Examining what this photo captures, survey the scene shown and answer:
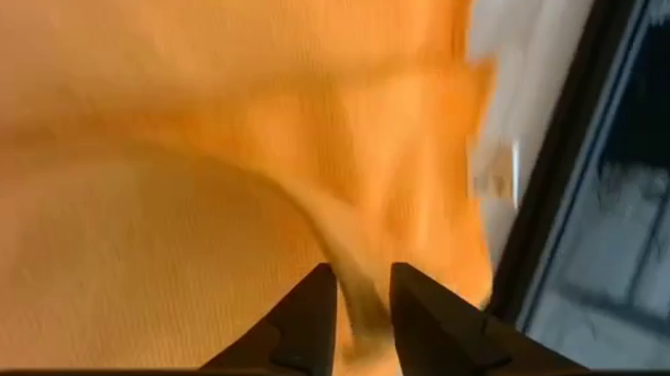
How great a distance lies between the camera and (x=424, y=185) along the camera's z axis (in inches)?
6.18

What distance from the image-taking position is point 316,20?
0.119 meters

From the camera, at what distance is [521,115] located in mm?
199

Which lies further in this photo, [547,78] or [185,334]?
[547,78]

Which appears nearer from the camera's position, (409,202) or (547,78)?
(409,202)

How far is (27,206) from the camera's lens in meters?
0.088

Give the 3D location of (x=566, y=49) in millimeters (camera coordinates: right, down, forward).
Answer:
(111, -66, 209)

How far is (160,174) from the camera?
0.103 m

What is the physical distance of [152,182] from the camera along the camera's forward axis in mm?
102

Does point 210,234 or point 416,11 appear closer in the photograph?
point 210,234

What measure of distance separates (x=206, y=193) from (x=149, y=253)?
2.0cm

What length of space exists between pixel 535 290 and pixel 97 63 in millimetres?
207

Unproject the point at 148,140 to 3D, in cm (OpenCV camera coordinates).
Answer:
(-4.4, -1.1, 10.0)

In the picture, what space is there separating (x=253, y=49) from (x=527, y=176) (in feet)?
0.521

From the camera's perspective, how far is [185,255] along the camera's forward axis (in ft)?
0.357

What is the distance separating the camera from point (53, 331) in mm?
93

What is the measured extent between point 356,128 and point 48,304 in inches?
3.61
